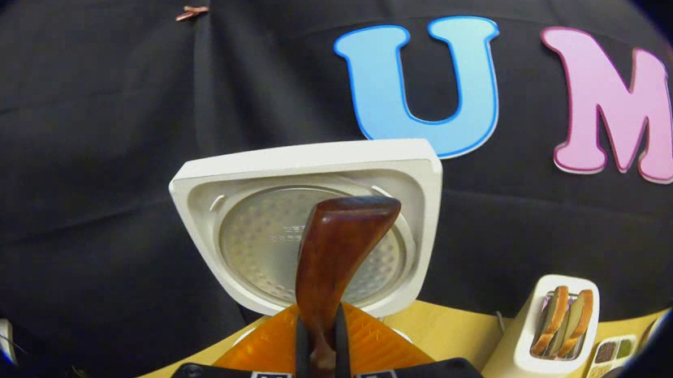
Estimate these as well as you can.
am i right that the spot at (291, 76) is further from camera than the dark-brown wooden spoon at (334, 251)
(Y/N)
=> Y
